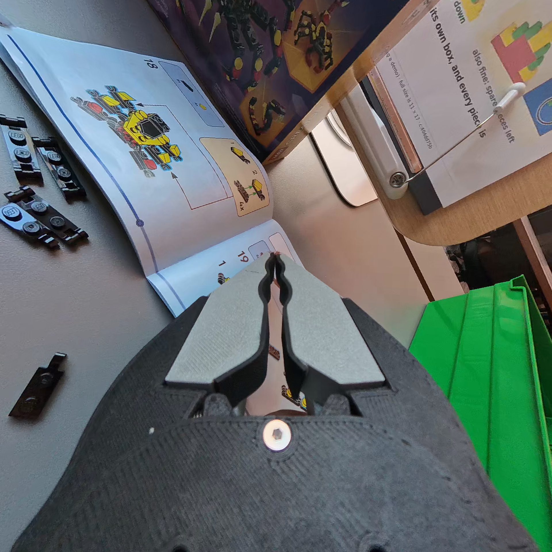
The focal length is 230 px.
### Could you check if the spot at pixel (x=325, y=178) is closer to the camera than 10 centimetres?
No.

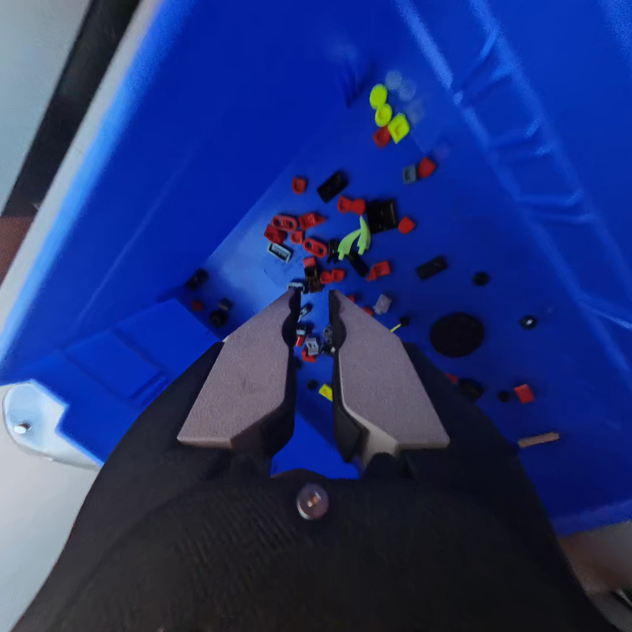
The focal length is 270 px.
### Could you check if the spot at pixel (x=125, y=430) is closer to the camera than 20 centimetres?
Yes.

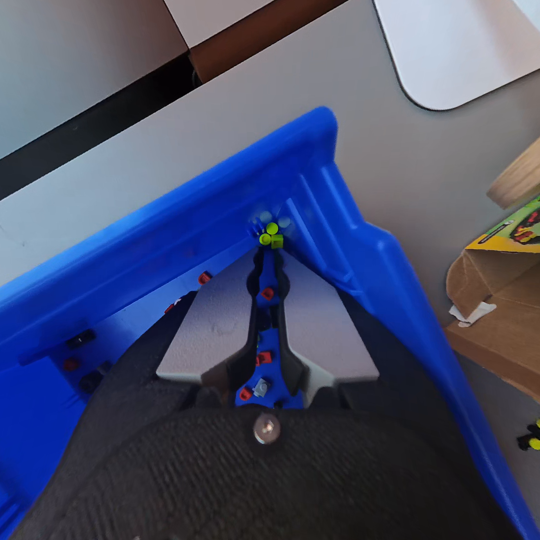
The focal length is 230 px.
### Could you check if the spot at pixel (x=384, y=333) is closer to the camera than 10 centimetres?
Yes.

